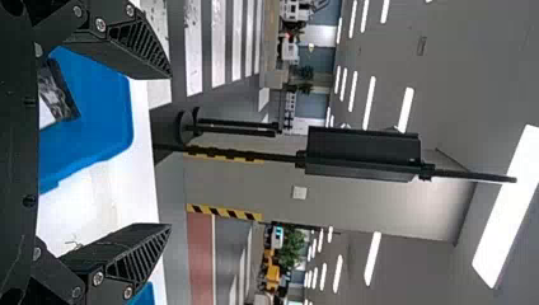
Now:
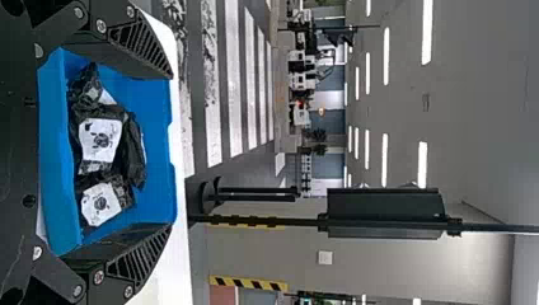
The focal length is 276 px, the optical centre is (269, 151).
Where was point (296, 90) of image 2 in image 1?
[287, 21]
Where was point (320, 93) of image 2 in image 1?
[313, 27]
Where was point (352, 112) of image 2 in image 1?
[343, 51]
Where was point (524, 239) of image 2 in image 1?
[484, 186]
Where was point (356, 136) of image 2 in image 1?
[344, 77]
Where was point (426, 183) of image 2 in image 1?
[406, 128]
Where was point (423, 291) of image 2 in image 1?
[385, 227]
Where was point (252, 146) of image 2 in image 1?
[235, 78]
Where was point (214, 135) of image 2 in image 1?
[194, 61]
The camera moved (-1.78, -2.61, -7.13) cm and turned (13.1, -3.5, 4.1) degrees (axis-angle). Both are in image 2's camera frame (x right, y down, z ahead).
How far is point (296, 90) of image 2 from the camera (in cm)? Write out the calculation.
In image 1: (287, 21)
Lens distortion: small
Corrected for the turn = (287, 21) rotated by (-13.1, 3.5, -4.1) degrees = (296, 90)
Disparity in x = 296 - 296 = 0 px, too small to triangulate
Estimated depth ≈ 980.1 cm
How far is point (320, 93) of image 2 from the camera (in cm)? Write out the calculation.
In image 1: (313, 27)
Lens distortion: small
Corrected for the turn = (313, 27) rotated by (-13.1, 3.5, -4.1) degrees = (320, 93)
Disparity in x = 320 - 320 = 0 px, too small to triangulate
Estimated depth ≈ 1062.0 cm
